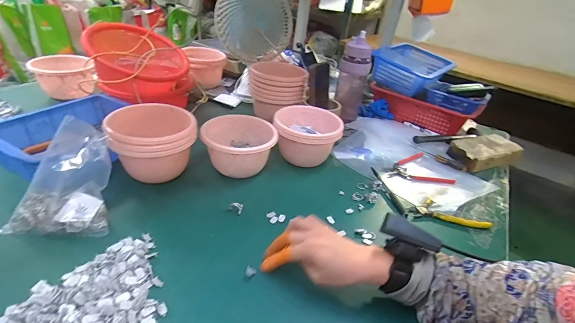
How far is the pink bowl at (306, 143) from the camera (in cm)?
68.1
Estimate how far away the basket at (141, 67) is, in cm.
73.8
